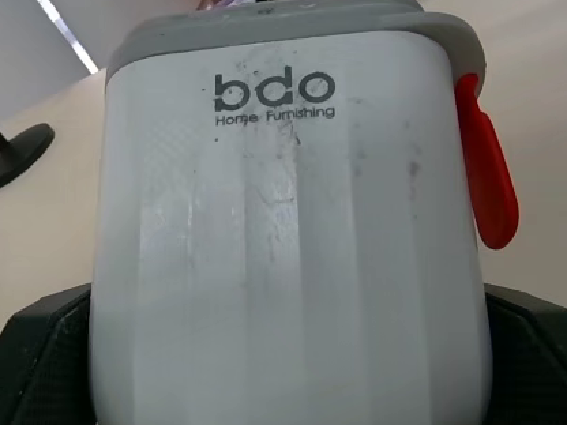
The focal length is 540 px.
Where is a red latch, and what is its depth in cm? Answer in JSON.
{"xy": [491, 187], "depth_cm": 9.9}
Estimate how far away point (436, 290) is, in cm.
7.3
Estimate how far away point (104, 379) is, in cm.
7.8
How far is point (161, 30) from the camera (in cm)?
9.5
